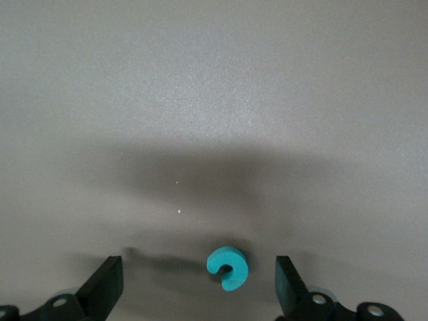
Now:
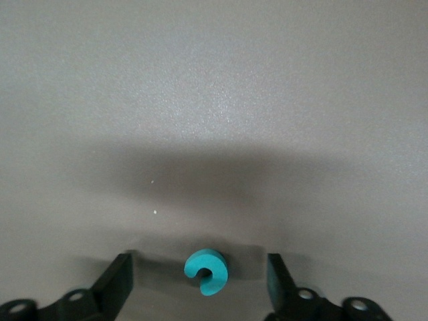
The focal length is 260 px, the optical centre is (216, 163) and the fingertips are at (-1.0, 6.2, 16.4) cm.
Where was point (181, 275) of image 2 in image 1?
[203, 271]
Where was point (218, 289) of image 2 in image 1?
[239, 285]
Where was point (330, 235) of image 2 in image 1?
[341, 233]
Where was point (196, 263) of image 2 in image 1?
[218, 259]
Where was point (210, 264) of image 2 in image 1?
[231, 261]
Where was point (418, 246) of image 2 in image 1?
out of view
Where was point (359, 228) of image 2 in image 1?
[369, 227]
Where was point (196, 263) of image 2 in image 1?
[218, 260]
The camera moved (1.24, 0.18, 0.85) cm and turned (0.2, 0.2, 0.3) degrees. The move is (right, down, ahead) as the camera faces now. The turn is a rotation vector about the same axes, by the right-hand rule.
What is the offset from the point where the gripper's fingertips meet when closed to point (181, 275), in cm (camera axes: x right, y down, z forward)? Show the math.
Match in image 1: (203, 271)
Lens distortion: small
Corrected for the turn = (203, 271) rotated by (-0.2, -0.2, -0.3) degrees = (203, 272)
Parallax in x = 203 - 181 = 22 px
Pixels from centre = 203 - 216 = -13 px
Depth = (focal length · move right - pixels from centre · move ahead) / parallax = (260 · 1.24 - (-13) · 0.85) / 22 = (322.4 - (-11.05)) / 22 = 333.45 / 22 = 15.2 cm
Right of the camera = (x - centre x) · depth / focal length = (181 - 216) · 15.2 / 260 = -2.0 cm
Down from the camera = (y - centre y) · depth / focal length = (275 - 163) · 15.2 / 260 = 6.5 cm
From the fingertips = (right, down, depth) - fingertips = (-2.0, 6.5, 15.2) - (-1.0, 6.2, 16.4) = (-1.0, 0.3, -1.2) cm
Is that point where the fingertips would close? yes
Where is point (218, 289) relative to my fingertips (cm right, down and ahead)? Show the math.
Match in image 1: (239, 285)
Lens distortion: small
Corrected for the turn = (239, 285) rotated by (-0.2, -0.2, -0.3) degrees = (239, 286)
Parallax in x = 239 - 218 = 21 px
Pixels from centre = 239 - 216 = 23 px
Depth = (focal length · move right - pixels from centre · move ahead) / parallax = (260 · 1.24 - 23 · 0.85) / 21 = (322.4 - 19.55) / 21 = 302.85 / 21 = 14.4 cm
Right of the camera = (x - centre x) · depth / focal length = (218 - 216) · 14.4 / 260 = 0.1 cm
Down from the camera = (y - centre y) · depth / focal length = (289 - 163) · 14.4 / 260 = 7.0 cm
From the fingertips = (right, down, depth) - fingertips = (0.1, 7.0, 14.4) - (-1.0, 6.2, 16.4) = (1.1, 0.8, -2.0) cm
Is that point where the fingertips would close? yes
